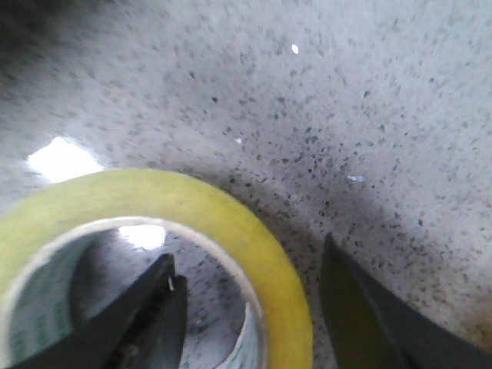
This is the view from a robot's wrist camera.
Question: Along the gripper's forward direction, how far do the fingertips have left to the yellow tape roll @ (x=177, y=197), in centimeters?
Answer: About 0.8 centimeters, forward only.

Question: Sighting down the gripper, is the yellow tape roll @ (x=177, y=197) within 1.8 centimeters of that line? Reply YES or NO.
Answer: NO

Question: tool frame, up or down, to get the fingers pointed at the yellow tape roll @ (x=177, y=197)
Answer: The gripper should go up.

